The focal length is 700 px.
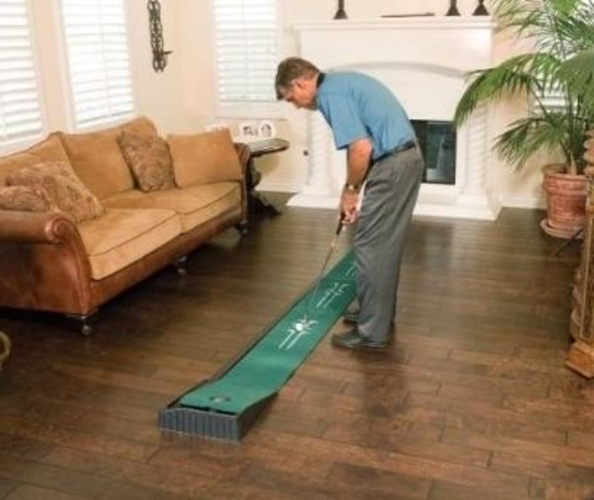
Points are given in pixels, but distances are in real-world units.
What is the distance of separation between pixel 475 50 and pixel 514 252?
1666 millimetres

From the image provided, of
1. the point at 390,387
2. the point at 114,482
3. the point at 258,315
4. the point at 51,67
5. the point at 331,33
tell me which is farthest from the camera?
the point at 331,33

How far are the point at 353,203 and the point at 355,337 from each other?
669 mm

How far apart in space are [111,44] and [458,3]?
2.76m

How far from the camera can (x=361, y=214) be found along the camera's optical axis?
3.23m

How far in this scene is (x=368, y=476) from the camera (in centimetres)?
242

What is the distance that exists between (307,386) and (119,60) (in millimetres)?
3556

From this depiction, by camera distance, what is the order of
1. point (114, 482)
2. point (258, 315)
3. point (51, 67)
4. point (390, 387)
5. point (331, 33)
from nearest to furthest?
point (114, 482) < point (390, 387) < point (258, 315) < point (51, 67) < point (331, 33)

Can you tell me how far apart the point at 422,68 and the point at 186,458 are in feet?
13.4

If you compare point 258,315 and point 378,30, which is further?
point 378,30

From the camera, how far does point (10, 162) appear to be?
3980 millimetres

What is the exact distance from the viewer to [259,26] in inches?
244

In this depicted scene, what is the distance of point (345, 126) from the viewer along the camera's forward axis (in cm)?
307

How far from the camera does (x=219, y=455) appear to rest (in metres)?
2.56

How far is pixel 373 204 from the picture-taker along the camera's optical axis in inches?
126

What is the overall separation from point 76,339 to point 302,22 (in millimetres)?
3360

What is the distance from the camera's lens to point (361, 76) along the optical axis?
125 inches

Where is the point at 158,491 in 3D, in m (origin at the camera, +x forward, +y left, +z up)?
(2.38, 0.47, -0.82)

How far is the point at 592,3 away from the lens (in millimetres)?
4762

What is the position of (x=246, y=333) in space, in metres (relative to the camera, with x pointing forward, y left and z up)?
(3.58, 0.26, -0.43)

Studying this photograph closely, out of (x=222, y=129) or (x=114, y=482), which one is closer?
(x=114, y=482)

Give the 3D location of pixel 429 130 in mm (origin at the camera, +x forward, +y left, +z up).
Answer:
(5840, -1110, 1004)
